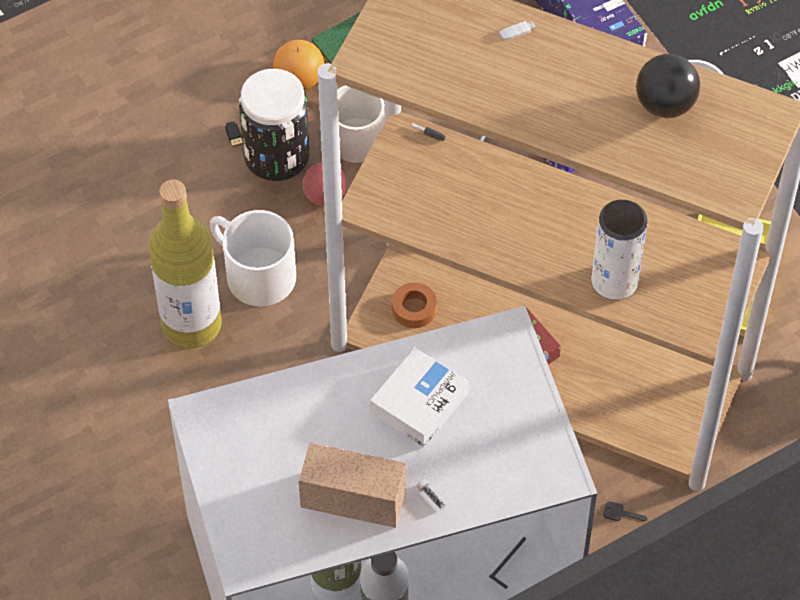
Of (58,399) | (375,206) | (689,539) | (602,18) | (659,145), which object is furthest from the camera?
(602,18)

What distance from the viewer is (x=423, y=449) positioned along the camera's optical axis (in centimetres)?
276.1

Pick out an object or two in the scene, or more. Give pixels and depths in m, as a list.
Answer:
- key [619,512]: 3.040 m
- bottle [184,272]: 3.008 m

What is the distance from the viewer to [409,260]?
3.212 metres

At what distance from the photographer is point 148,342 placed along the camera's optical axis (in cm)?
316.7

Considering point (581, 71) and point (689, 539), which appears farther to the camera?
point (581, 71)

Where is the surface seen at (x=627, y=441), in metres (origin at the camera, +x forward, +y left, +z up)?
(3.078, -0.277, -0.172)

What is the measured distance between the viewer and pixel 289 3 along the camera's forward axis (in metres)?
3.441

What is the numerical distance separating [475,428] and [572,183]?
340 mm

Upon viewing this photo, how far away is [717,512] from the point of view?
2.435 meters

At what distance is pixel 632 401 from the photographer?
3.106 m

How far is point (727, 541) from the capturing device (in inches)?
99.15

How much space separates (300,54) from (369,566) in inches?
30.67

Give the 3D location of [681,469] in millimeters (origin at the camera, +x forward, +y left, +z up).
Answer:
(3058, -341, -205)

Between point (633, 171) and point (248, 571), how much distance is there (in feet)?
1.929

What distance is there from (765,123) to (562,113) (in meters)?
0.212

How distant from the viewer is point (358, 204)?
291.9cm

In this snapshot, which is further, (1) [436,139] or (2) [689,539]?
(1) [436,139]
